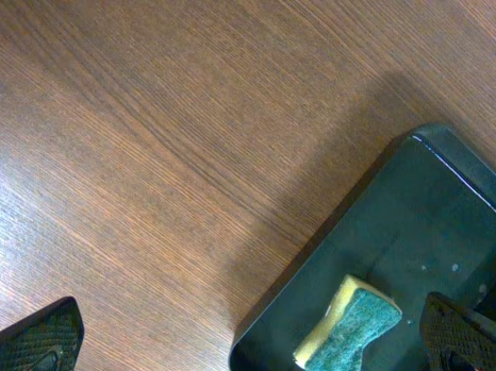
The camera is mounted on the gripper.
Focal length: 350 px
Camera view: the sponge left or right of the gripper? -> Right.
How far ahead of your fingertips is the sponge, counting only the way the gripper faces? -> 15.1 cm.
